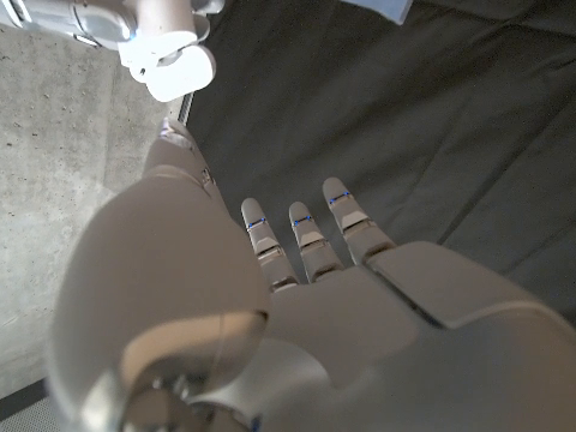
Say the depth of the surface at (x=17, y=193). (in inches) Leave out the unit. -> 24.5
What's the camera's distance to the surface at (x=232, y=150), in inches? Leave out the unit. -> 28.7
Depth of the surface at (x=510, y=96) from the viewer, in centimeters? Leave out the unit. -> 43.3
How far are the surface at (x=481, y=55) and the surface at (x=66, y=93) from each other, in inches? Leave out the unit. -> 33.6
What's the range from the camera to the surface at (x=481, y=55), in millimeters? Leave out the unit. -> 441
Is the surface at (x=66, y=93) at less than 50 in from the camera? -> Yes
